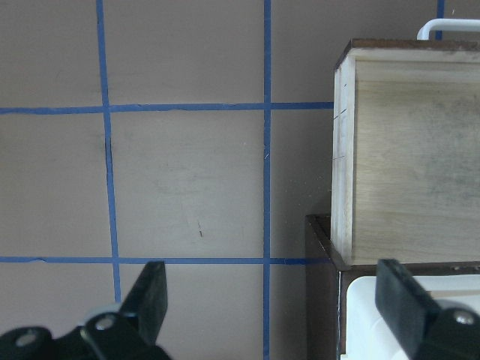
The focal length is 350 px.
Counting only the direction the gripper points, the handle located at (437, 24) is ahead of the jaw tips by 9.8 inches.
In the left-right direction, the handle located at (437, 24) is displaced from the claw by 7.2 inches to the right.
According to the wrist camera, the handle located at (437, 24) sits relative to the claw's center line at 6.1 inches up.
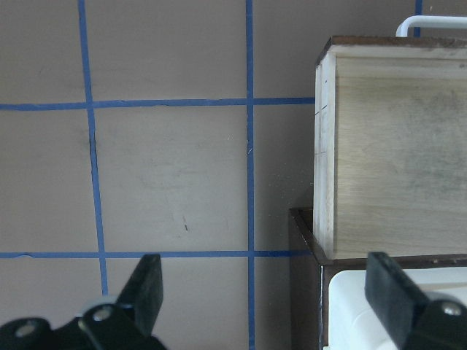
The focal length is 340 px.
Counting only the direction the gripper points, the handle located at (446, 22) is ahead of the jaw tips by 9.7 inches.
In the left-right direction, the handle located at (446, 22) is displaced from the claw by 8.1 inches to the right.
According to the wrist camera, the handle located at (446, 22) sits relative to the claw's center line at 6.1 inches up.
